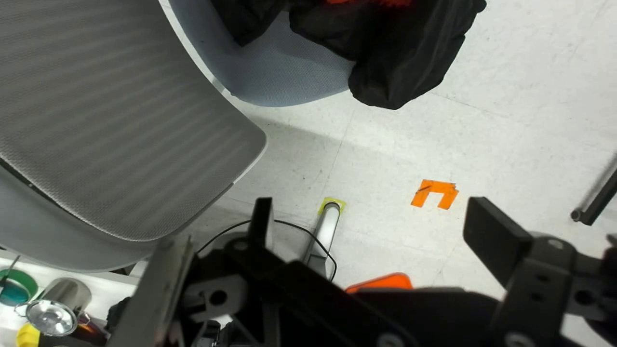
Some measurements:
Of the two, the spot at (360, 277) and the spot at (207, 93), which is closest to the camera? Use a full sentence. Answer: The spot at (360, 277) and the spot at (207, 93) differ in depth, and the closer of them is the spot at (207, 93).
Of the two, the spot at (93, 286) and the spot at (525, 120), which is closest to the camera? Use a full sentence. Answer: The spot at (93, 286) and the spot at (525, 120) differ in depth, and the closer of them is the spot at (93, 286).
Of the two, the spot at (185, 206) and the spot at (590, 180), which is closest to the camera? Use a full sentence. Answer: The spot at (185, 206) and the spot at (590, 180) differ in depth, and the closer of them is the spot at (185, 206).
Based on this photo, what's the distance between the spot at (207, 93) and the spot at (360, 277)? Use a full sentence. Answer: The estimated distance from the spot at (360, 277) to the spot at (207, 93) is 1.20 m.
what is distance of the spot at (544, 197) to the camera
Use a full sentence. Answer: The range from the camera to the spot at (544, 197) is 1.39 m.
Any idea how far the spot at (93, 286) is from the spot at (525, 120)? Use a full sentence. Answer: The distance of the spot at (93, 286) from the spot at (525, 120) is about 1.40 m.
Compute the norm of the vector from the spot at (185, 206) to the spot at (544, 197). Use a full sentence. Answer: The spot at (544, 197) lies at a distance from the spot at (185, 206) of about 1.45 m.
